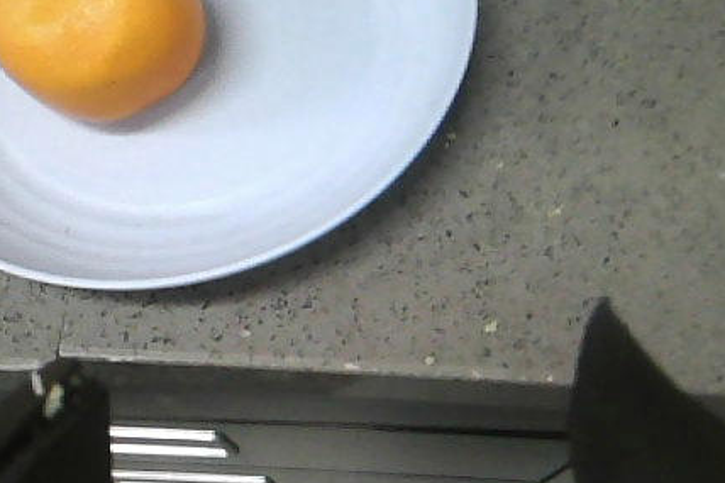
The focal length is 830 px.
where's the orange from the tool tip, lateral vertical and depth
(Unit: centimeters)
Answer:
Left: 7.5 centimeters, up: 2.8 centimeters and forward: 16.8 centimeters.
